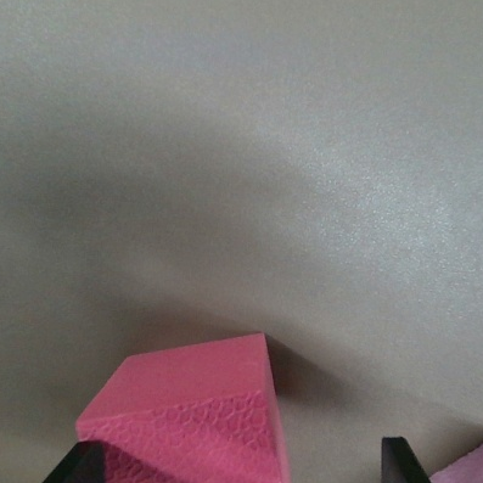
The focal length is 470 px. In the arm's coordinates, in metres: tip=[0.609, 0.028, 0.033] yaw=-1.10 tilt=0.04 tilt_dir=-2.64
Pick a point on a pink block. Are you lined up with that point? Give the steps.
Pink block: at (184, 417)
Where the gripper would land: (244, 444)
Error right in the image ≈ -0.017 m
Error up in the image ≈ 0.020 m
Image right, in the arm's axes = (cos(yaw), sin(yaw)) = (cos(-1.10), sin(-1.10)) = (0.454, -0.891)
Image up, in the arm's axes = (-sin(yaw), cos(yaw)) = (0.891, 0.454)
Move = error right * image right + error up * image up = -0.017 * (0.454, -0.891) + 0.020 * (0.891, 0.454) = (0.010, 0.024) m
Target = tip + move = (0.609, 0.028) + (0.010, 0.024) = (0.619, 0.052) m
Distance to move = sqrt(0.010^2 + 0.024^2) = 0.026 m
Lined up (within 0.02 m)? 0.026 >= 0.02, so no
